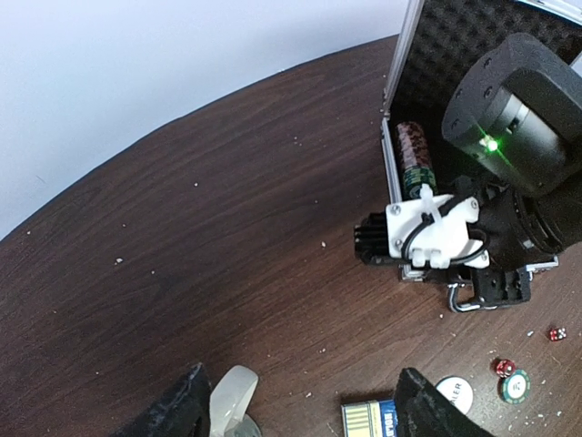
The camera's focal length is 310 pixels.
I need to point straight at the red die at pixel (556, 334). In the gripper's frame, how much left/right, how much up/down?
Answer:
310 millimetres to the right, 140 millimetres down.
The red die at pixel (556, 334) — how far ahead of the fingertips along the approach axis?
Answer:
About 128 millimetres.
